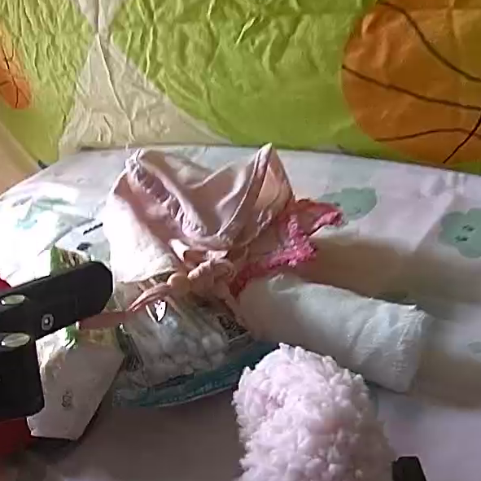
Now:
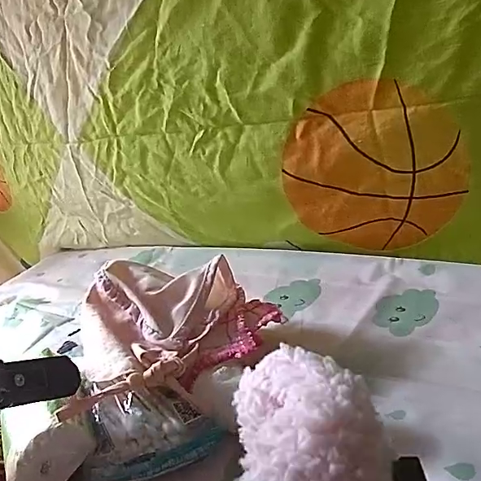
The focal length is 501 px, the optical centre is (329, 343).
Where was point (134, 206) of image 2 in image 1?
[168, 100]
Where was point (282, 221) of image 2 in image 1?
[336, 123]
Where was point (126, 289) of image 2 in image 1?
[163, 178]
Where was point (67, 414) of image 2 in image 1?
[90, 327]
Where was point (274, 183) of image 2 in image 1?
[332, 80]
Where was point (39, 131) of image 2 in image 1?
[65, 21]
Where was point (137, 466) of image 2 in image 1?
[169, 390]
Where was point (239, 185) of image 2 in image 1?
[291, 81]
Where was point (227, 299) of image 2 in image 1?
[279, 196]
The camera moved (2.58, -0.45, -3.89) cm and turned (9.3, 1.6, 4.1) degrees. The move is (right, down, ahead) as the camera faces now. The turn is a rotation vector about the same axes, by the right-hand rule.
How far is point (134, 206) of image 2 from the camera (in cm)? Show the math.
Match in image 1: (168, 100)
Lens distortion: too large to triangulate
Depth ~ 47.1 cm
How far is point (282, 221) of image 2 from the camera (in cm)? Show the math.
Match in image 1: (336, 123)
Lens distortion: too large to triangulate
Depth ~ 42.3 cm
